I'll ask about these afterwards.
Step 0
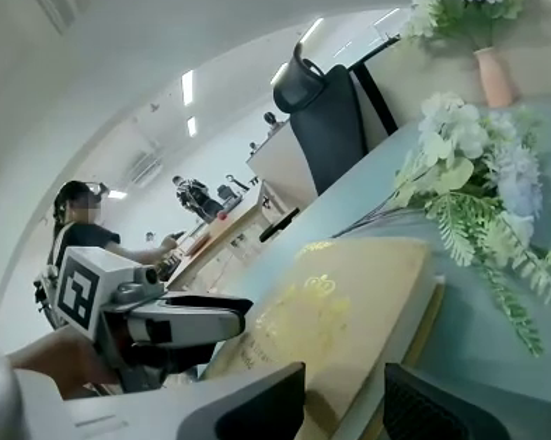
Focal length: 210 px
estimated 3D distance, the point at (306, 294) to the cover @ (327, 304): 0.025 m.
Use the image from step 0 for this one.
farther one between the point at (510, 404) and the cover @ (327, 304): The cover @ (327, 304).
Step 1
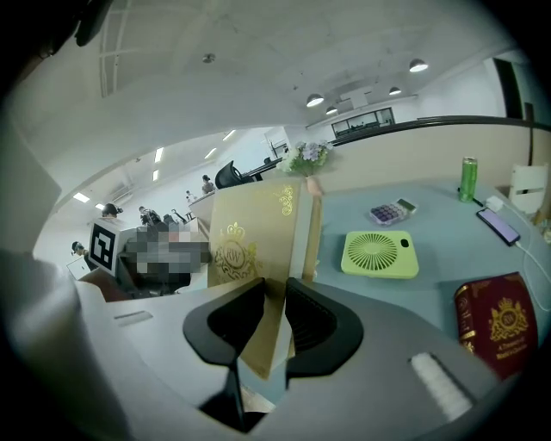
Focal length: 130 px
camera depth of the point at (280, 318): 0.100 m.
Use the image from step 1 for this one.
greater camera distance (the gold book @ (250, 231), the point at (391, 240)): The point at (391, 240).
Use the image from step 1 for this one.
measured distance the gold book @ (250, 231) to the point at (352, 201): 0.536 m.
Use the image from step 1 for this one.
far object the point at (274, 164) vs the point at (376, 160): The point at (274, 164).
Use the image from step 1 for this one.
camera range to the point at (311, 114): 4.950 m.
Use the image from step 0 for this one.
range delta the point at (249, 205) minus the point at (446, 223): 1.194 m.
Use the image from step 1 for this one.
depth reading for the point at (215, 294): 0.067 m.
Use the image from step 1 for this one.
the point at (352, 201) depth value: 0.518 m.
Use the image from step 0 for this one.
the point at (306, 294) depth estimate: 0.157 m.
